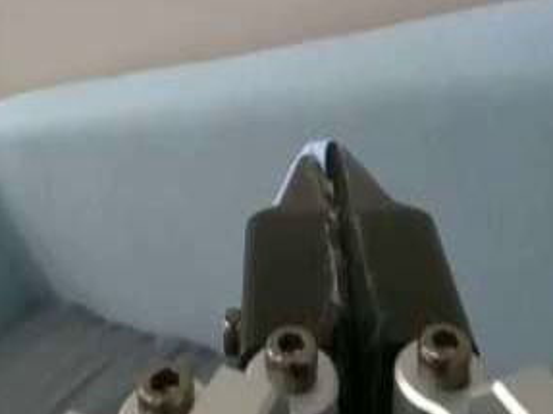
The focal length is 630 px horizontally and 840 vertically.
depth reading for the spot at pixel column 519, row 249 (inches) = 26.2
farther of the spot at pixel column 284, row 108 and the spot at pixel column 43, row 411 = spot at pixel column 43, row 411
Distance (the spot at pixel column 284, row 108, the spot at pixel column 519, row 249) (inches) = 11.9
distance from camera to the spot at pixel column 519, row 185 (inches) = 25.0
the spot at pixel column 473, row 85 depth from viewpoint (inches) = 24.7
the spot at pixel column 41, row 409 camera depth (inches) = 46.0
